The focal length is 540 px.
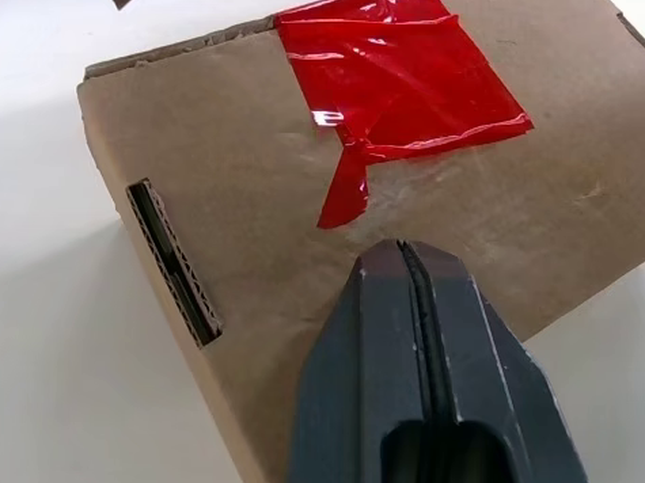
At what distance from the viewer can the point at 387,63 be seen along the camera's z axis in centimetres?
12.8

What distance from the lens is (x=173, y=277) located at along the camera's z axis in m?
0.099

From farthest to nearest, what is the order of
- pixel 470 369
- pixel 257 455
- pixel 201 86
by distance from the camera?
pixel 201 86, pixel 257 455, pixel 470 369

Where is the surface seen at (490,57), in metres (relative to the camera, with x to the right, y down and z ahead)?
(0.044, -0.048, 0.133)

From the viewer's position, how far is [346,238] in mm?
105

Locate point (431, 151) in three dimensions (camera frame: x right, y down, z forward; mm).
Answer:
(24, -20, 118)

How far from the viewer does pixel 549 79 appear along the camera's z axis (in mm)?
132

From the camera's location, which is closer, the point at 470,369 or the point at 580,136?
the point at 470,369

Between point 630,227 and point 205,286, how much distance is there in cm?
9.2

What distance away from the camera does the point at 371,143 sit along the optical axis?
117 millimetres

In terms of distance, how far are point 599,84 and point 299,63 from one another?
3.12 inches

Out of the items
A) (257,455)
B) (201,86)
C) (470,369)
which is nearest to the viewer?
(470,369)

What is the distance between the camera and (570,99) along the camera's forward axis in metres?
0.130

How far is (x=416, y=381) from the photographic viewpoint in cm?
6.1

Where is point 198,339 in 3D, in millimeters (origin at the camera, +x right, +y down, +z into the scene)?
(-21, 17, 94)

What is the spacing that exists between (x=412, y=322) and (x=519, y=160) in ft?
0.220

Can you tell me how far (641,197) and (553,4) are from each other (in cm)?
6.6

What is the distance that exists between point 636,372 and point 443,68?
112mm

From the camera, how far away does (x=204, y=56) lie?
0.403 ft

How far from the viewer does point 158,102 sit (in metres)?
0.116

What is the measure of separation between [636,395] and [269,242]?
5.00 inches

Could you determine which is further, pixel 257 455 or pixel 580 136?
pixel 580 136
